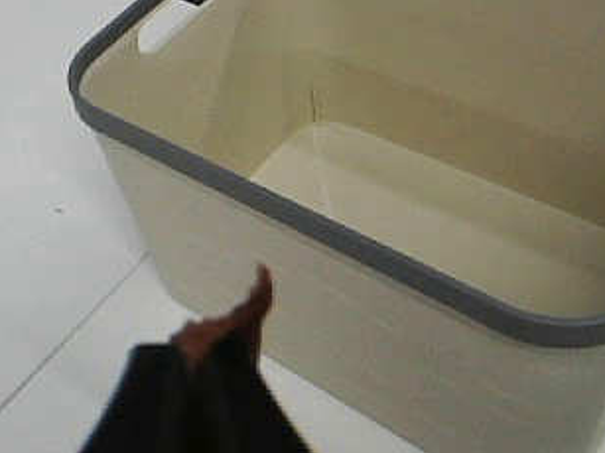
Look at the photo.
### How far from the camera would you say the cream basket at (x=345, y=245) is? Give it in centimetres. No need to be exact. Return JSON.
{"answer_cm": 48}

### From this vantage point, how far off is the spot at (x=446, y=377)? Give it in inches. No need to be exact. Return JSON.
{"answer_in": 21}

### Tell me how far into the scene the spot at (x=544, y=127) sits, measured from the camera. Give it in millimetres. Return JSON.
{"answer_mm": 694}

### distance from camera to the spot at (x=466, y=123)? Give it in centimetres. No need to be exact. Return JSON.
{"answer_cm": 73}

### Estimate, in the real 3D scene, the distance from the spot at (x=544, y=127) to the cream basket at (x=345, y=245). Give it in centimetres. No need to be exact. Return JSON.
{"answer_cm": 27}

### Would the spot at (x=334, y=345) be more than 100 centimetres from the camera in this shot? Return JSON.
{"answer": false}

